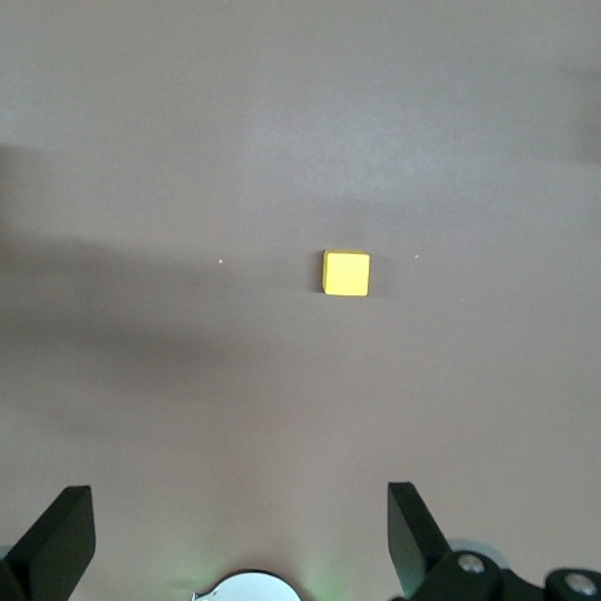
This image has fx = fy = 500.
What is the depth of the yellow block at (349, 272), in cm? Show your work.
True size ~ 5.0 cm
Opposite edges: (324, 271), (368, 274)
Size in the image = sqrt((368 - 324)**2 + (274 - 271)**2) = 44 px
Depth = focal length * true size / size in the image = 500 * 5.0 / 44 = 56.8 cm
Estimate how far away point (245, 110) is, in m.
0.59
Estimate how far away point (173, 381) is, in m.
0.67
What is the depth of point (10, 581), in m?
0.10
